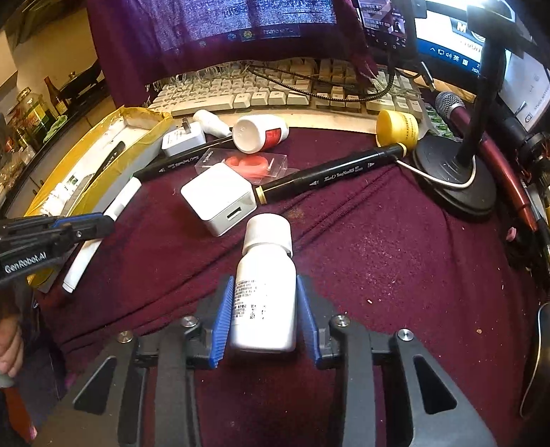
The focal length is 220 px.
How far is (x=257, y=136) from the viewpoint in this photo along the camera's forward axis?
17.7 cm

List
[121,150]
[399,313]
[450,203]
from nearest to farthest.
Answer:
1. [399,313]
2. [450,203]
3. [121,150]

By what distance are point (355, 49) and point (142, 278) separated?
0.322 metres

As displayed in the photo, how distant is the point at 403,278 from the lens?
128 mm

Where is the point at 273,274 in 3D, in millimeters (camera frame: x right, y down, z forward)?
(-1, 25, 108)

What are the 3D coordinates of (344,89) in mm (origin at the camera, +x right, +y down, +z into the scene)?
(91, -170, 232)

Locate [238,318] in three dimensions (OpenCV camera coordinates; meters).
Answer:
(-0.017, 0.044, 0.095)

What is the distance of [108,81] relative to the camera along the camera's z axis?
256 millimetres

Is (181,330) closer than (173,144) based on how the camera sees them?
Yes

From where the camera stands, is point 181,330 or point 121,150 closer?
point 181,330

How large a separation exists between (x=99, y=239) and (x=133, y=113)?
0.851 ft

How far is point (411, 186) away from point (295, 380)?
0.591 ft

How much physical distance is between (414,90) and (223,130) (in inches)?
10.44

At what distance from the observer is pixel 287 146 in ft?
0.717

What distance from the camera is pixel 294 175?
0.571 ft

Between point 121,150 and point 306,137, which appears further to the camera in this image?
point 121,150

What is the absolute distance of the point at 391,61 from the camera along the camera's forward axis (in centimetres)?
15.4

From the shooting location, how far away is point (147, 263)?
161 millimetres

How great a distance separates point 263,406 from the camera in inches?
3.74

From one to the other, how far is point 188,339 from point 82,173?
0.403 meters

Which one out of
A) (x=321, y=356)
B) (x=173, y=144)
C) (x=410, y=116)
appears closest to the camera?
(x=321, y=356)

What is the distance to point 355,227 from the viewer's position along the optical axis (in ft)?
0.507

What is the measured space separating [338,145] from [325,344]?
0.195 meters
